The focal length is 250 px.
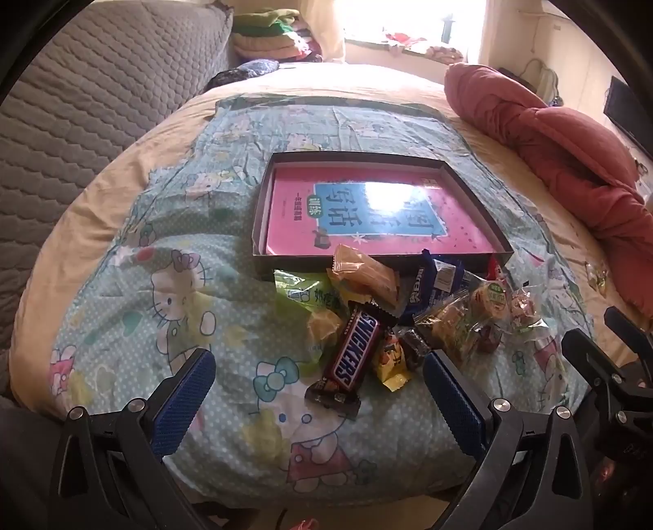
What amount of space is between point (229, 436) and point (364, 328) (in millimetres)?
131

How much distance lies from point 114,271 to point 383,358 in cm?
30.5

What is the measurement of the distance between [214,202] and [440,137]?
569 mm

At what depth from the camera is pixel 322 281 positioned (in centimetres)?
21.9

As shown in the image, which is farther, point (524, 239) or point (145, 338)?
point (524, 239)

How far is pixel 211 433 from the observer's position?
15.1 centimetres

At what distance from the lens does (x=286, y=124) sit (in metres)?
0.49

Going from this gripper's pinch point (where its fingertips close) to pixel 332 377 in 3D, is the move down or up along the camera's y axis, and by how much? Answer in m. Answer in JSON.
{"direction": "down", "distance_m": 0.035}

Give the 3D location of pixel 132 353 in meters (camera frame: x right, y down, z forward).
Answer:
(-0.175, 0.068, 0.178)

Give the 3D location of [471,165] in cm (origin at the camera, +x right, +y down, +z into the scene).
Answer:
(34.1, -25.9, 45.5)

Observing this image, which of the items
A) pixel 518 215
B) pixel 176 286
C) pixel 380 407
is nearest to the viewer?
pixel 380 407

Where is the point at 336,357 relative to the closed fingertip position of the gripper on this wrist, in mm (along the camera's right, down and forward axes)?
(11, 21, 45)

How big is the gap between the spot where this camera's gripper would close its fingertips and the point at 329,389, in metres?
0.06

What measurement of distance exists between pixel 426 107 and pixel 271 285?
2.570 feet

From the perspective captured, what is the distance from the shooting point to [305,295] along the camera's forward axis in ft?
0.67

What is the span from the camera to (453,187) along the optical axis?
35.7 cm

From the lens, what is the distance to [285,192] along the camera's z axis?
0.33 metres

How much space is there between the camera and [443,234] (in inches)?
11.58

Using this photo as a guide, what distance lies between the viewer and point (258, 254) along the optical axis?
0.23 meters

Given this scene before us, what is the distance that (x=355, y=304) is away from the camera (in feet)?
0.64

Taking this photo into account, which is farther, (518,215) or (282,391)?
(518,215)

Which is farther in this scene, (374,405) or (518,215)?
(518,215)

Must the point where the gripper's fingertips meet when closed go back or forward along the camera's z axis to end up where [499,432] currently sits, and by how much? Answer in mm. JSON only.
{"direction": "back", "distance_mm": 81}

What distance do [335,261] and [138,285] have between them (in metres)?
0.21

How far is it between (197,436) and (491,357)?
0.27 metres

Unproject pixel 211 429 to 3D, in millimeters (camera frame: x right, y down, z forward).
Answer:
(-83, 113, 153)

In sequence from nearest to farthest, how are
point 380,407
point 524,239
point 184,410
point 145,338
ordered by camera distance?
point 184,410
point 380,407
point 145,338
point 524,239
